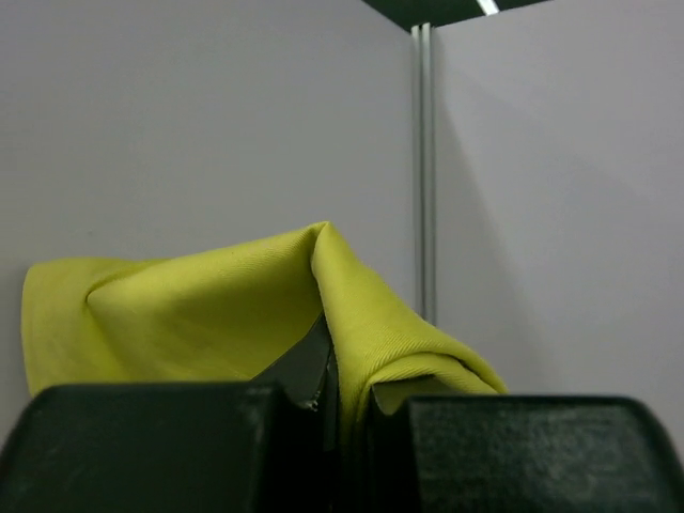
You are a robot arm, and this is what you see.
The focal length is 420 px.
Please report the distance between the lens and point [609, 378]. In inches, please. Spell it out.
Answer: Twenty-six inches.
Depth check: which is nearer the camera, point [115, 123] or point [27, 176]?
Answer: Point [27, 176].
Let me know the depth of point [478, 183]. In inches, please. Spell it out.
Answer: Twenty-nine inches.
Range to point [20, 67]? In inches, please. Spell it out.
Answer: Ten inches.
